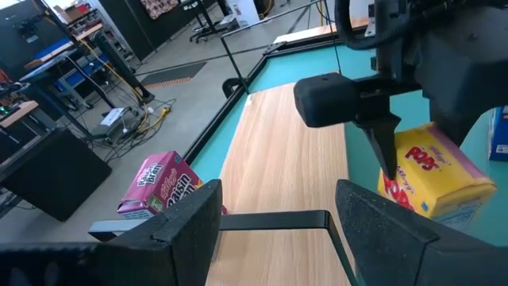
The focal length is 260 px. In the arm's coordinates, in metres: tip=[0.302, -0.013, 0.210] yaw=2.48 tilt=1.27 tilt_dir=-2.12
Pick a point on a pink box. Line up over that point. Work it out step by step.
Pink box: pixel (167, 179)
Where the gripper would land: below the picture
Offset right in the picture ≈ -0.131 m
Offset up in the picture ≈ 0.107 m
Picture right, in the arm's axes = (cos(yaw), sin(yaw)) = (cos(2.48), sin(2.48)) = (-0.789, 0.614)
Picture up, in the arm's axes = (-sin(yaw), cos(yaw)) = (-0.614, -0.789)
Move = offset right × picture right + offset up × picture up = -0.131 × (-0.789, 0.614) + 0.107 × (-0.614, -0.789) = (0.038, -0.165) m
Target = tip + move = (0.302, -0.013) + (0.038, -0.165) = (0.340, -0.178) m
Distance to move = √(0.038² + (-0.165)²) = 0.169 m
Lined up already (within 0.02 m)? 0.169 ≥ 0.02, so no
